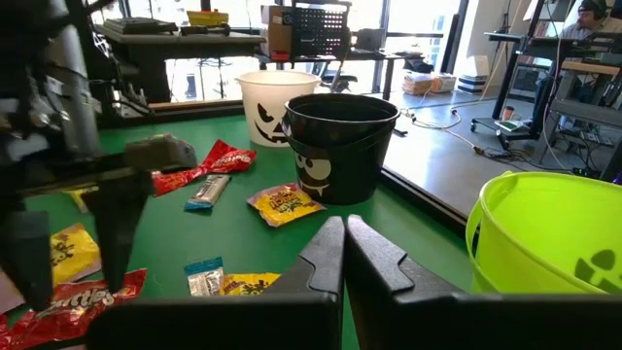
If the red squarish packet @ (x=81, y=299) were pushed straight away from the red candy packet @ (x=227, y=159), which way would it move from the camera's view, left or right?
Left
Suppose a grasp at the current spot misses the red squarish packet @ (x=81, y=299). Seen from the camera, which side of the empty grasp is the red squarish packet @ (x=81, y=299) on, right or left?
Left
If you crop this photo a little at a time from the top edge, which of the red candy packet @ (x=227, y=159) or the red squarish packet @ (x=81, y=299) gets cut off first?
The red candy packet
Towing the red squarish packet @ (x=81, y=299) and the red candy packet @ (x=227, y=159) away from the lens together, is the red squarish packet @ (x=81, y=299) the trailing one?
Yes
